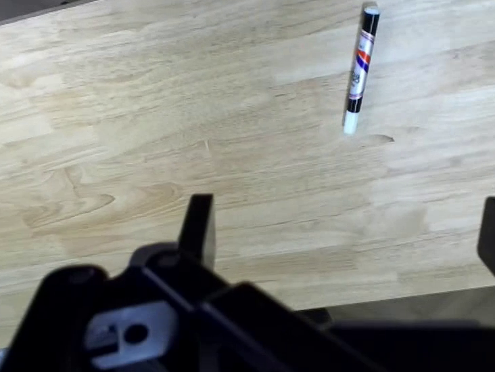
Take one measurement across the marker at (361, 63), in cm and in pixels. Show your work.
Physical span ≈ 14.9 cm
Edge pixels: (348, 134), (373, 4)
Apparent span = √((373 - 348)² + (134 - 4)²) = 132 px
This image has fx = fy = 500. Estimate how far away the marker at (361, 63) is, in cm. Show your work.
Depth = focal length × physical span / apparent span = 500 × 14.9 / 132 = 56.4 cm
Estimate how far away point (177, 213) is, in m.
0.68
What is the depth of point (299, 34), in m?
0.53
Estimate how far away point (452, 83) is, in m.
0.55
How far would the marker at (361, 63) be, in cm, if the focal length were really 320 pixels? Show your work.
Depth = focal length × physical span / apparent span = 320 × 14.9 / 132 = 36.1 cm
